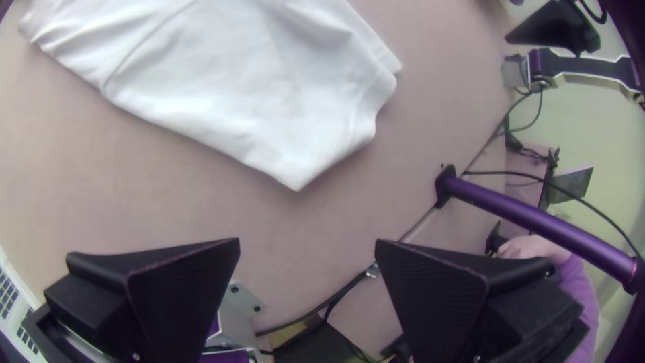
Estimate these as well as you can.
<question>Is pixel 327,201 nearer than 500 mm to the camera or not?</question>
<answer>Yes</answer>
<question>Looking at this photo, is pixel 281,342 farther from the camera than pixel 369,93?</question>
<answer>Yes</answer>
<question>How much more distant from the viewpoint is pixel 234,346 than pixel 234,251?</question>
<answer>Around 61 mm</answer>
